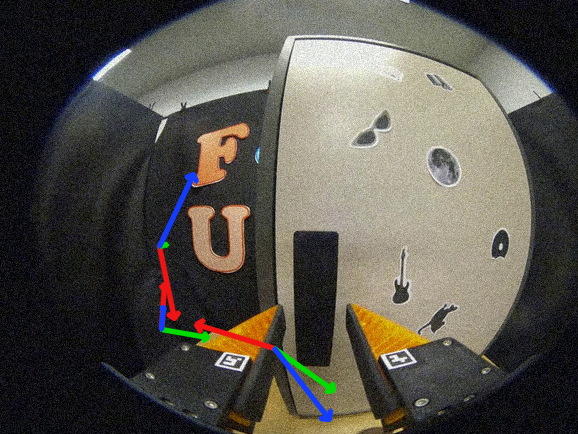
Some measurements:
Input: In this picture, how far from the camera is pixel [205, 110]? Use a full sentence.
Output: Along the camera's viewing axis, pixel [205, 110] is 817 mm out.
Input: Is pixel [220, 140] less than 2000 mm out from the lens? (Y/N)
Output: Y
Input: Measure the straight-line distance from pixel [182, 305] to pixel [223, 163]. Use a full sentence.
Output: The estimated distance from pixel [223, 163] to pixel [182, 305] is 735 mm.
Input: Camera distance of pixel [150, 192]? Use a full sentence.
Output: The camera is separated from pixel [150, 192] by 776 mm.
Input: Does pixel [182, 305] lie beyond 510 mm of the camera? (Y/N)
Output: Y
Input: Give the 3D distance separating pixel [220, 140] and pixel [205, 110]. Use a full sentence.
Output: The 3D distance between pixel [220, 140] and pixel [205, 110] comes to 302 mm.
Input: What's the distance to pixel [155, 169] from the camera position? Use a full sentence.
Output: The distance between the lens and pixel [155, 169] is 799 mm.
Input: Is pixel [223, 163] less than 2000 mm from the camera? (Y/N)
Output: Y
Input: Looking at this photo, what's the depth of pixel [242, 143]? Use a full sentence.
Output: From the viewpoint of this photo, pixel [242, 143] is 733 mm away.
